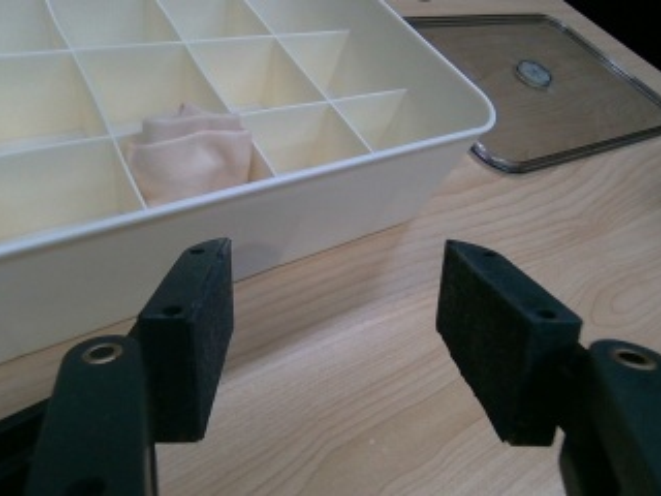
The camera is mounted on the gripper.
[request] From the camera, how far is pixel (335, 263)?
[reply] ~24.3cm
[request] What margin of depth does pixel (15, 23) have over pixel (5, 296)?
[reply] ~10.5cm
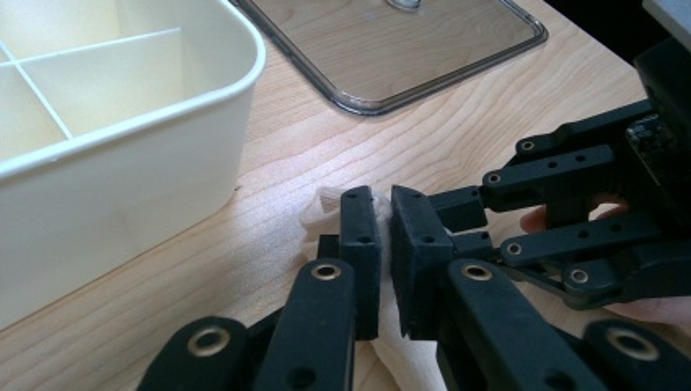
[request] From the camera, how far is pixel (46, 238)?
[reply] ~9.4cm
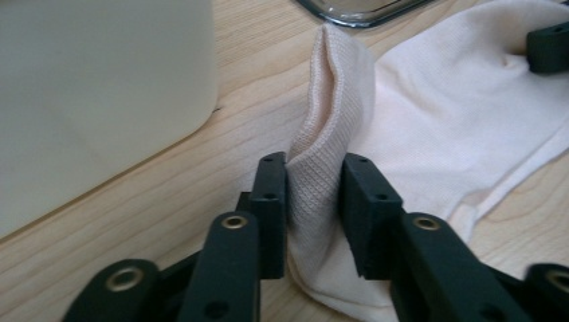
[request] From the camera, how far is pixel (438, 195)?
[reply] ~10.0cm
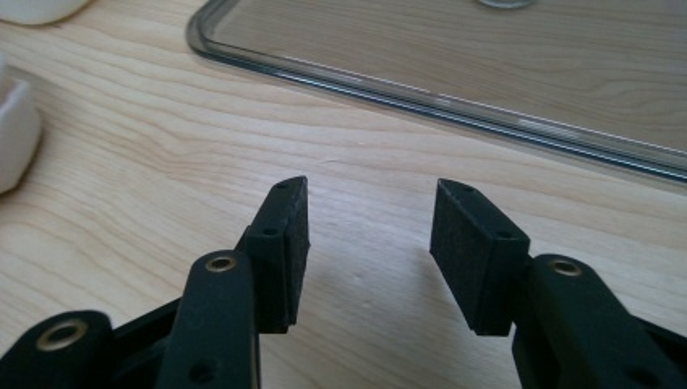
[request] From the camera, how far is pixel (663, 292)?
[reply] ~10.4cm
